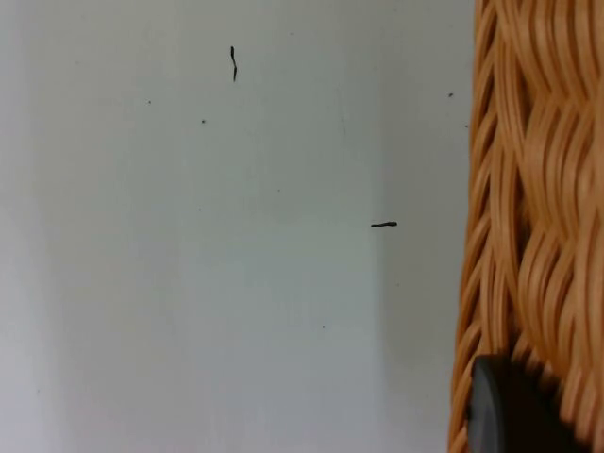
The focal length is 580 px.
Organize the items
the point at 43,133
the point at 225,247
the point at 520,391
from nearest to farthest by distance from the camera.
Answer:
the point at 520,391
the point at 43,133
the point at 225,247

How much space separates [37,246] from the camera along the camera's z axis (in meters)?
0.213

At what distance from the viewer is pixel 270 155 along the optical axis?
0.248 m

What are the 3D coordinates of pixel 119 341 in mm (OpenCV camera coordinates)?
(-74, 41, 231)

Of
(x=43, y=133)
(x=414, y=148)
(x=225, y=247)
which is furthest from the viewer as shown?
(x=414, y=148)

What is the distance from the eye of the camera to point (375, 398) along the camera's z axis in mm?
289

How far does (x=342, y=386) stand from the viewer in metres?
0.280

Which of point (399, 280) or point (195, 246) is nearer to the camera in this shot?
point (195, 246)

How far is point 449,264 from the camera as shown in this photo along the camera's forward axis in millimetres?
300

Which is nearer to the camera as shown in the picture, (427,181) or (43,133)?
(43,133)

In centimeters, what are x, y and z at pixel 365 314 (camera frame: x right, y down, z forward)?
(2.9, 3.8, 28.1)

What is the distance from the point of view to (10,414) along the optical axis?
21.6cm

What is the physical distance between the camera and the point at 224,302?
0.248m

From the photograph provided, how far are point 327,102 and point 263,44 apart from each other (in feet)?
0.123

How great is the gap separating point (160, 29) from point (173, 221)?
73mm

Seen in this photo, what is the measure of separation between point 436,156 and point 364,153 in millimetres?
41

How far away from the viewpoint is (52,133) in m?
0.210

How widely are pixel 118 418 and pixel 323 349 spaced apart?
0.094m

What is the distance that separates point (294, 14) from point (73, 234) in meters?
0.127

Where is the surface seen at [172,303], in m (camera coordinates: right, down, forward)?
(-0.055, 0.027, 0.238)

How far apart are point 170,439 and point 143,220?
0.306ft

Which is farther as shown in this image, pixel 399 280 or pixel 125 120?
pixel 399 280

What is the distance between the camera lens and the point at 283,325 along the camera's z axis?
262 millimetres
